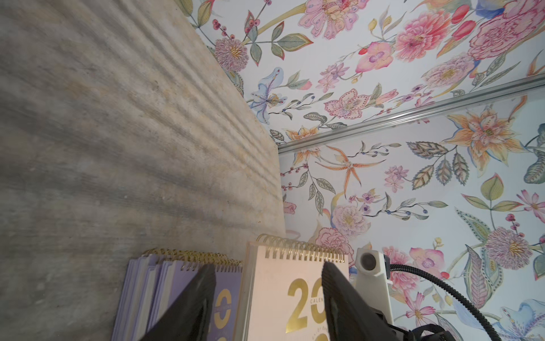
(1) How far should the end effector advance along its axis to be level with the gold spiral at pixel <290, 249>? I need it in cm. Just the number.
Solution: 6.3
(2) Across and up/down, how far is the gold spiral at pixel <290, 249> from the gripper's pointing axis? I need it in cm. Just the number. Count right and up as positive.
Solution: (+1.9, -5.6)
